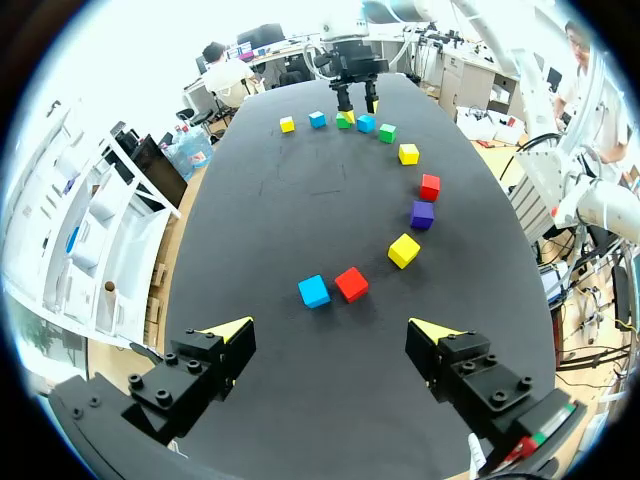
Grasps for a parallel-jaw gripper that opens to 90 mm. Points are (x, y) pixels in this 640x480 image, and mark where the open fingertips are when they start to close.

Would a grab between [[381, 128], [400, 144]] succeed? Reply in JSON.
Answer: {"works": true}

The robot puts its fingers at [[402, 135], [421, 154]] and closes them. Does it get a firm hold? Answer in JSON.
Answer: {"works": false, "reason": "misses"}

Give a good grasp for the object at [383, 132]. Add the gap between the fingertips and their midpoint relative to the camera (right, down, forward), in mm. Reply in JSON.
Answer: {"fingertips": [[376, 134], [399, 139]], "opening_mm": 53, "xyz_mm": [128, -238, 410]}

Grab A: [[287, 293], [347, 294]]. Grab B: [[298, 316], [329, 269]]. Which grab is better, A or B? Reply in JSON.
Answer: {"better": "B", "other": "blocked"}

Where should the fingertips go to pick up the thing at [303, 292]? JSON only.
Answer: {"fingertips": [[309, 267], [325, 323]]}

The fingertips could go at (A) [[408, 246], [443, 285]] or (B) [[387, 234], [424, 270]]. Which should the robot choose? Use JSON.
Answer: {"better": "B", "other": "finger_hits_object"}

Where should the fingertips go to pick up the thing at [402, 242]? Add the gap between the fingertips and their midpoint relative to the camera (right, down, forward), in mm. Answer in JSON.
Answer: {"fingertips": [[379, 260], [424, 249]], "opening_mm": 68, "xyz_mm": [102, 14, 281]}

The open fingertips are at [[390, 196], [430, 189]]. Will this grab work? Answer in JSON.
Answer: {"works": false, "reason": "finger_hits_object"}

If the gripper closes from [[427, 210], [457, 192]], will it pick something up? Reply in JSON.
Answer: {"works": false, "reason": "slips"}

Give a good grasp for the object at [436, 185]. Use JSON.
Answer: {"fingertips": [[414, 187], [442, 194]]}

